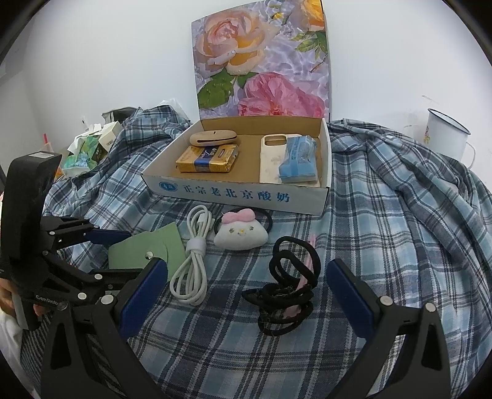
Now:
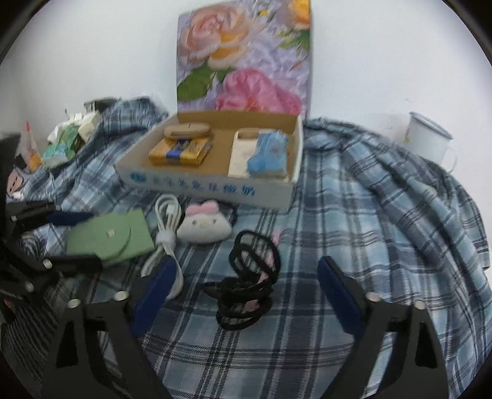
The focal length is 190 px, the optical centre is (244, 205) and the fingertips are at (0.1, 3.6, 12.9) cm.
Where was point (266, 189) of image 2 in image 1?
[300, 194]
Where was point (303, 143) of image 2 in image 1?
[331, 146]
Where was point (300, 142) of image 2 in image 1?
[328, 145]
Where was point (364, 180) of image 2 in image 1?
[391, 181]
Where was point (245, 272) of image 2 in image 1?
[285, 278]
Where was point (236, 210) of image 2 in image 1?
[271, 217]
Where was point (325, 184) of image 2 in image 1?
[355, 187]
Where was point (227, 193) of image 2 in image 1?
[260, 199]
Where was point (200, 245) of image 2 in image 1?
[236, 252]
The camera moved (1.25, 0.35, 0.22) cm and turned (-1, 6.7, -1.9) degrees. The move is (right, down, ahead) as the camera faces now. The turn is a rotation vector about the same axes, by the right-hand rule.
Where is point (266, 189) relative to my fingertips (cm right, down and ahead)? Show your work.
Match in image 1: (300, 194)
Lens distortion: too large to triangulate
Depth ≈ 17.8 cm
Right of the camera = (x − centre x) × depth ÷ focal length = (266 − 244) × 17.8 ÷ 190 = 2.1 cm
Down from the camera = (y − centre y) × depth ÷ focal length = (189 − 205) × 17.8 ÷ 190 = -1.5 cm
Offset = (right, down, depth) − fingertips = (2.1, -1.5, 17.8) − (0.1, 3.6, 12.9) = (2.0, -5.1, 4.9) cm
Between the fingers? no
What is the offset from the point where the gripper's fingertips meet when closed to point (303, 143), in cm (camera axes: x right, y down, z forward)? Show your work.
Match in image 1: (331, 146)
Lens distortion: too large to triangulate
Depth ≈ 27.9 cm
Right of the camera ≈ 9.3 cm
Down from the camera ≈ -9.8 cm
Offset = (right, down, depth) − fingertips = (9.3, -9.8, 27.9) − (0.1, 3.6, 12.9) = (9.2, -13.4, 15.0) cm
Between the fingers? no
